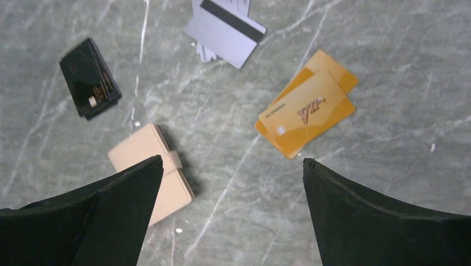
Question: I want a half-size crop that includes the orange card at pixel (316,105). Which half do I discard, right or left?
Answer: left

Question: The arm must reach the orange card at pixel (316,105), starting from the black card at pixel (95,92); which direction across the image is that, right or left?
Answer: right

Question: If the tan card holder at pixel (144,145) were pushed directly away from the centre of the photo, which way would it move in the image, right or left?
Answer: left

